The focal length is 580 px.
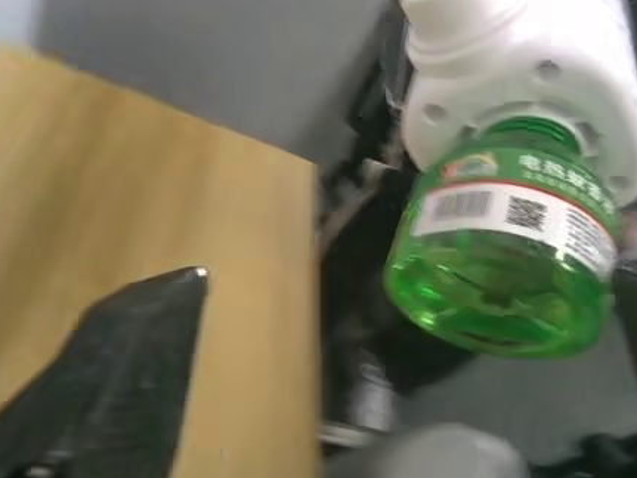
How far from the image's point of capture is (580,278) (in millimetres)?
94

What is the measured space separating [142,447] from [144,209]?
392mm

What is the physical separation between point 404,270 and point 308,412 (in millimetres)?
319

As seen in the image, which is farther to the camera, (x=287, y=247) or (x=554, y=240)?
(x=287, y=247)

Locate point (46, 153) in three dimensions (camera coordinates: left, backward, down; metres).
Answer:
(0.197, -0.436, -0.062)

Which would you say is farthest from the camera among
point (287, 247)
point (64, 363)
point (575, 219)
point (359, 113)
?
point (359, 113)

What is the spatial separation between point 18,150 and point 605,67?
41.5cm

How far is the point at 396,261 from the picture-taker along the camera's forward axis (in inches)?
4.30

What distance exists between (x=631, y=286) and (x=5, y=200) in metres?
0.40

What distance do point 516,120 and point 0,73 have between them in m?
0.47

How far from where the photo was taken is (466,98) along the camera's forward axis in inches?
4.79

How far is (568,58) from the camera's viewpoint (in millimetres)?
108

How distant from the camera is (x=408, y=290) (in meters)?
0.11

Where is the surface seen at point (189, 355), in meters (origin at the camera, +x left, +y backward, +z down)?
(0.020, -0.092, 0.018)

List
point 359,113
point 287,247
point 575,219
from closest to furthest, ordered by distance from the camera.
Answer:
point 575,219 < point 287,247 < point 359,113

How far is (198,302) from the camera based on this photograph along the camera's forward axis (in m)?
0.10

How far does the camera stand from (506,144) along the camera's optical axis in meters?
0.11

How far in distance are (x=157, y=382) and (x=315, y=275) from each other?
1.389 feet

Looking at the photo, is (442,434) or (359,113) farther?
(359,113)

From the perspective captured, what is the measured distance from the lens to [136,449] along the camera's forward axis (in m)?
0.07

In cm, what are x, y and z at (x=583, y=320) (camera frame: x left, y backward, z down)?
(-4.6, -9.8, 1.4)

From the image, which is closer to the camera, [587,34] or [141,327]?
[141,327]

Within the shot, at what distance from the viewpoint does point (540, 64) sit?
11.2 centimetres
